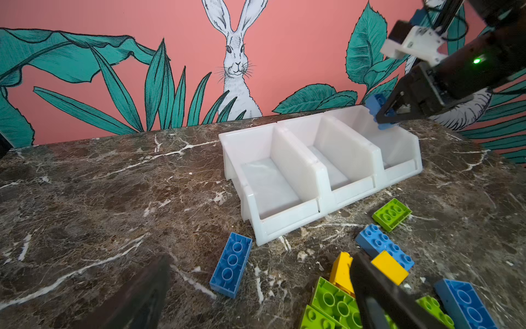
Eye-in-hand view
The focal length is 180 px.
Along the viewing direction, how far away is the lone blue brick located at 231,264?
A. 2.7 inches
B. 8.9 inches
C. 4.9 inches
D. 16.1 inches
B.
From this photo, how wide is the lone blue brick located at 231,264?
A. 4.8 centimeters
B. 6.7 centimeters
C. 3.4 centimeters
C.
